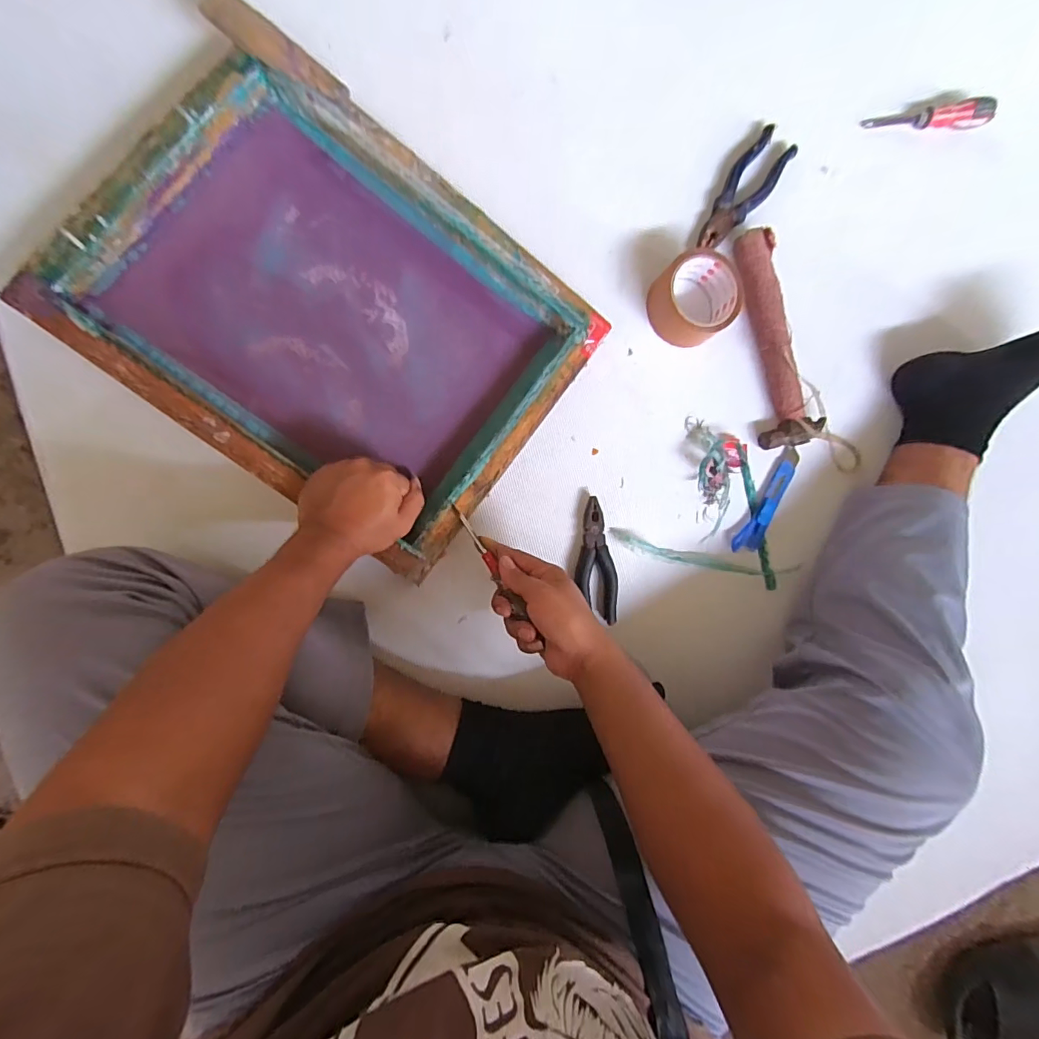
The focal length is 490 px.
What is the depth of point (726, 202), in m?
0.606
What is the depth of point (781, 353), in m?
0.591
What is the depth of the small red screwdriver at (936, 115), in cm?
64.6
